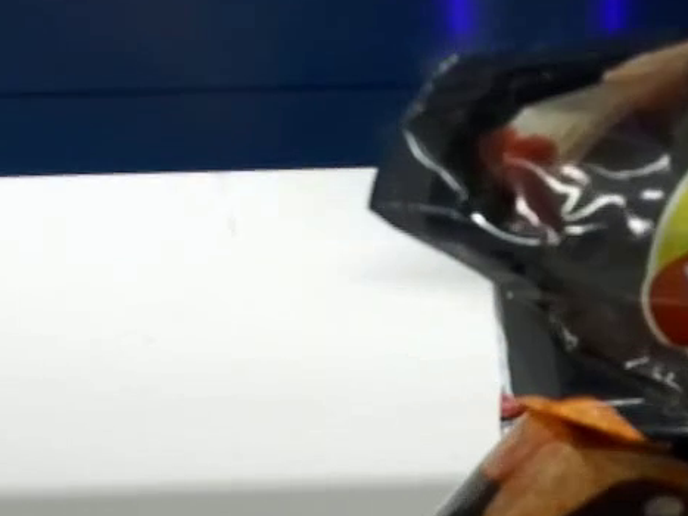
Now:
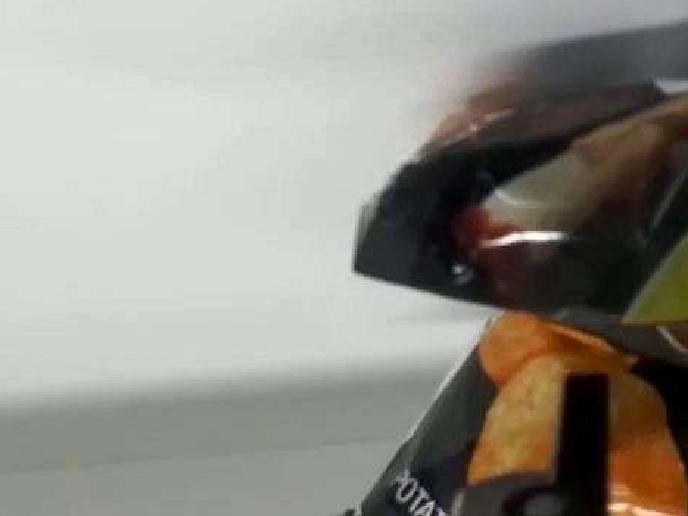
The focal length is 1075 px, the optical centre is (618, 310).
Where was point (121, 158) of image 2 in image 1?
[292, 366]
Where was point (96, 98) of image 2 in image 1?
[299, 340]
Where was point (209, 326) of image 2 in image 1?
[286, 453]
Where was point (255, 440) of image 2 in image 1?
out of view
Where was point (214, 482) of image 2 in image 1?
out of view
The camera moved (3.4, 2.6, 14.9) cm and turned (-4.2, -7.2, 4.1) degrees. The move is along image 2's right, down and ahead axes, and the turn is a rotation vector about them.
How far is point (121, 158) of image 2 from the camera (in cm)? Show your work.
Same point in image 1: (292, 366)
Lens distortion: small
Corrected for the turn = (292, 366) rotated by (4.2, 7.2, -4.1) degrees = (437, 304)
Shift in x = 437 − 121 = 316 px
Pixels from centre = 437 − 618 = -181 px
Depth = (focal length × move right − pixels from centre × move ahead) ÷ shift = (1075 × 3.4 − (-181) × 14.9) ÷ 316 = (3655 − (-2696.9)) ÷ 316 = 6351.9 ÷ 316 = 20.1 cm
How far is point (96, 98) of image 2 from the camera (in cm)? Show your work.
Same point in image 1: (299, 340)
Lens distortion: small
Corrected for the turn = (299, 340) rotated by (4.2, 7.2, -4.1) degrees = (441, 279)
Shift in x = 441 − 96 = 345 px
Pixels from centre = 441 − 618 = -177 px
Depth = (focal length × move right − pixels from centre × move ahead) ÷ shift = (1075 × 3.4 − (-177) × 14.9) ÷ 345 = (3655 − (-2637.3)) ÷ 345 = 6292.3 ÷ 345 = 18.2 cm
